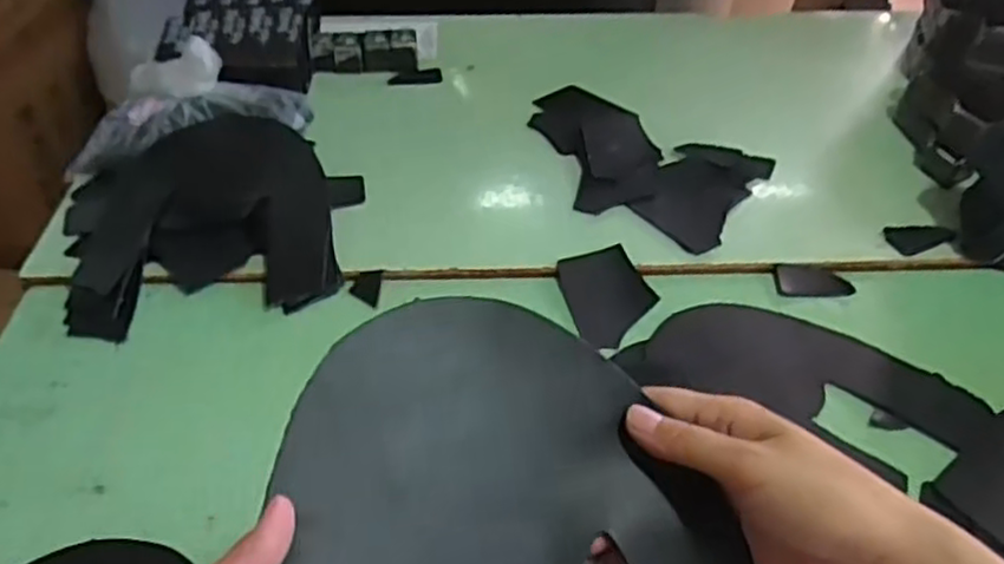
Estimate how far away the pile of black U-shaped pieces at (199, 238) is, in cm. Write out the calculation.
Edge pixels: (63, 227), (331, 227)
Physical size ≈ 24.9 cm
Apparent size = 331 - 63 = 268 px
Focal length ≈ 820 px
Distance from the camera = focal length * physical size / apparent size = 820 * 24.9 / 268 = 76.2 cm
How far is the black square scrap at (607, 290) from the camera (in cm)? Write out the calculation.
Edge pixels: (557, 263), (619, 347)
Physical size ≈ 9.2 cm
Apparent size = sqrt((619 - 557)^2 + (347 - 263)^2) = 104 px
Distance from the camera = focal length * physical size / apparent size = 820 * 9.2 / 104 = 72.5 cm
